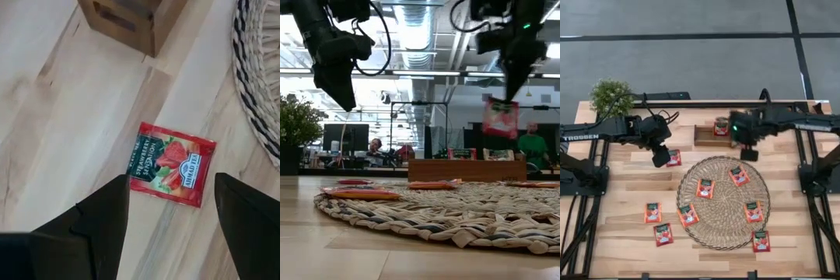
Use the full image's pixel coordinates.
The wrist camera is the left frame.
The real-world width of the red sachet near x=170, y=162 is close to 0.07 m.
